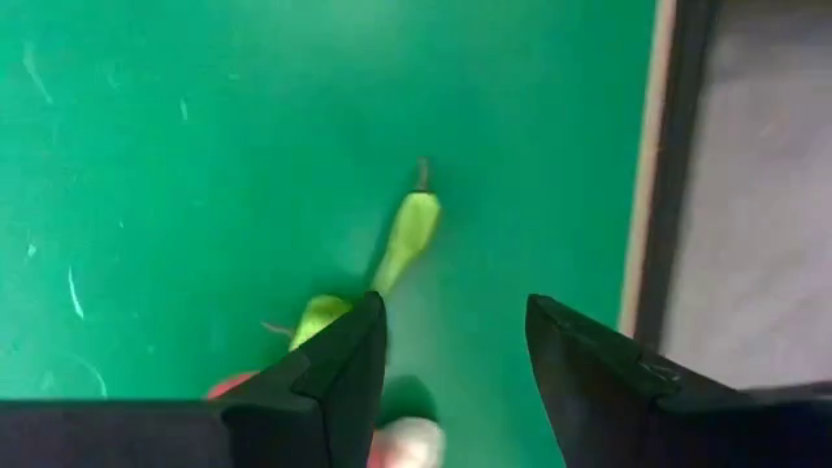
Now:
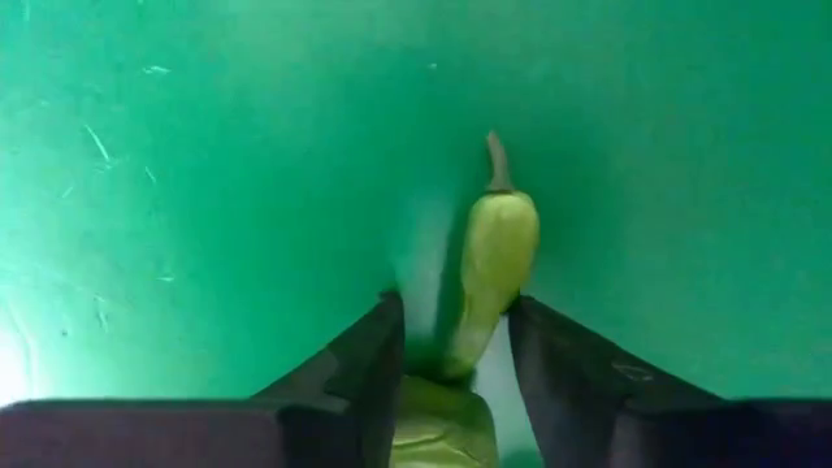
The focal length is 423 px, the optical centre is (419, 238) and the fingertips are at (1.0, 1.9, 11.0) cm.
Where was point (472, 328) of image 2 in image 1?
[388, 270]
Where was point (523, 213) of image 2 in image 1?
[433, 205]
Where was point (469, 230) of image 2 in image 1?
[398, 214]
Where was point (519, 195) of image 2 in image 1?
[432, 195]
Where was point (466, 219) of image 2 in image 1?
[391, 212]
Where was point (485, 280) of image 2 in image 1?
[404, 241]
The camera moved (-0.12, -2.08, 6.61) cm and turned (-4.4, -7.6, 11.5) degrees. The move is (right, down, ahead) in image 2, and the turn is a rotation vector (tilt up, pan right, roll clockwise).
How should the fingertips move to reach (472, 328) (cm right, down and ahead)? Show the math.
Same point in image 1: (388, 270)
Lens distortion: small
Without the rotation = (388, 270) rotated by (4.4, 7.6, -11.5) degrees = (448, 238)
Parallax in y = 238 - 328 = -90 px
Pixels from centre = 238 - 238 = 0 px
Depth = (focal length × move down - pixels from centre × move ahead) / parallax = (423 × (-2.08) - 0 × 6.61) / (-90) = (-879.84 - 0) / (-90) = -879.84 / (-90) = 9.8 cm
Right of the camera = (x - centre x) × depth / focal length = (472 - 419) × 9.8 / 423 = 1.2 cm
Down from the camera = (y - centre y) × depth / focal length = (328 - 238) × 9.8 / 423 = 2.1 cm
Offset = (right, down, depth) - fingertips = (1.2, 2.1, 9.8) - (1.0, 1.9, 11.0) = (0.2, 0.2, -1.2) cm
Between the fingers? yes
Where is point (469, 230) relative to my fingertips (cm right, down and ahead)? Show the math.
Same point in image 1: (398, 214)
Lens distortion: small
Without the rotation = (398, 214) rotated by (4.4, 7.6, -11.5) degrees = (446, 180)
Parallax in y = 180 - 230 = -50 px
Pixels from centre = 180 - 238 = -58 px
Depth = (focal length × move down - pixels from centre × move ahead) / parallax = (423 × (-2.08) - (-58) × 6.61) / (-50) = (-879.84 - (-383.38)) / (-50) = -496.46 / (-50) = 9.9 cm
Right of the camera = (x - centre x) × depth / focal length = (469 - 419) × 9.9 / 423 = 1.2 cm
Down from the camera = (y - centre y) × depth / focal length = (230 - 238) × 9.9 / 423 = -0.2 cm
Offset = (right, down, depth) - fingertips = (1.2, -0.2, 9.9) - (1.0, 1.9, 11.0) = (0.2, -2.1, -1.1) cm
Between the fingers? no
